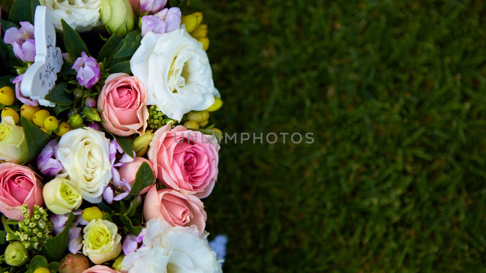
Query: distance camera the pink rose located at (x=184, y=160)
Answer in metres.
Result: 0.395m
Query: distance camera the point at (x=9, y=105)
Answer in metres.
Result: 0.383m
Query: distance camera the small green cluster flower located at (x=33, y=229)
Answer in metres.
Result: 0.352m
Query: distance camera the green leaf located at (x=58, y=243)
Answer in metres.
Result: 0.358m
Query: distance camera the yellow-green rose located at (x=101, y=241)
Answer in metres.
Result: 0.357m
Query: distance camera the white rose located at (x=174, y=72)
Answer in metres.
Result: 0.388m
